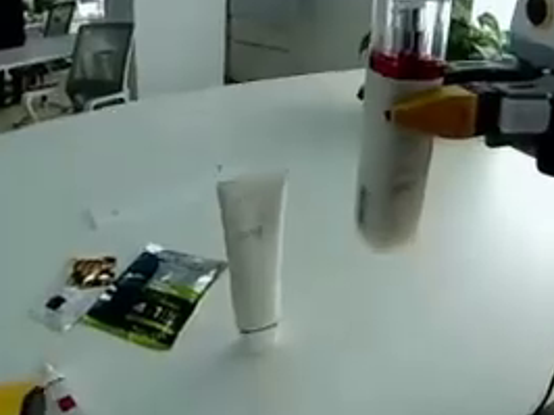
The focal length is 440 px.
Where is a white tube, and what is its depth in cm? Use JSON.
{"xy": [253, 247], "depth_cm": 35.5}
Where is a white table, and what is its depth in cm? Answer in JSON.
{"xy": [469, 361], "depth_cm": 41.0}
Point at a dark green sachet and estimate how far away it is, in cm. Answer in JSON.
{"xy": [150, 295], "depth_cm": 47.2}
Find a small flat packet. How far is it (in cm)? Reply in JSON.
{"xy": [78, 288], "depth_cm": 46.6}
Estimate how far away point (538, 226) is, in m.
0.674
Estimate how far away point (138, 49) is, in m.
2.681
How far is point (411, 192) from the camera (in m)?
0.260
